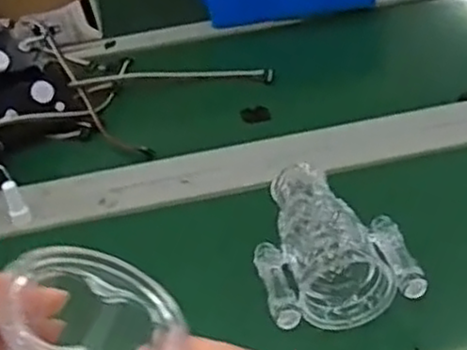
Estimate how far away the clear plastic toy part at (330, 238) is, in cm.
65.4
